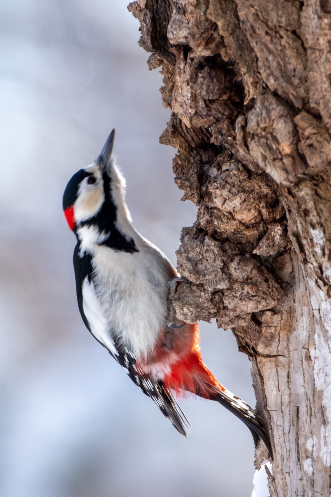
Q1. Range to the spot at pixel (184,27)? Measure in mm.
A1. About 279mm.

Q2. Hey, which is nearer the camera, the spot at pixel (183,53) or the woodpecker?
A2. The spot at pixel (183,53).

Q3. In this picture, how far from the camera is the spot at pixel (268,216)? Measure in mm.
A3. About 297mm.

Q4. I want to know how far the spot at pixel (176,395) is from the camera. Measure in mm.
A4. About 396mm.

